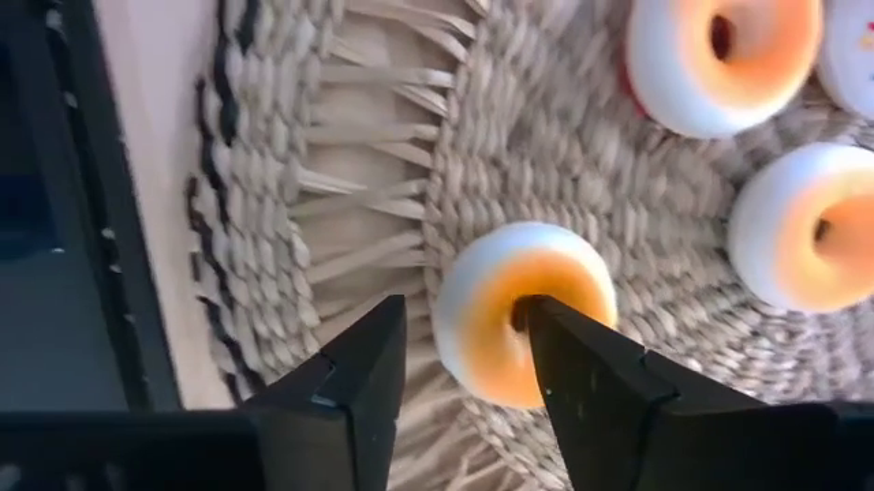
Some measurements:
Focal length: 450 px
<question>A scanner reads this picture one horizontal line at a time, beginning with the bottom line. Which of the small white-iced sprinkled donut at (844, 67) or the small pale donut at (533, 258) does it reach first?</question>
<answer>The small pale donut.</answer>
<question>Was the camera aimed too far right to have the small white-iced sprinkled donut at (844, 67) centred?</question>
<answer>No.</answer>
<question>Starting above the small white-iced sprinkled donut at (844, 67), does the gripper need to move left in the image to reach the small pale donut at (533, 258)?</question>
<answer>Yes.</answer>
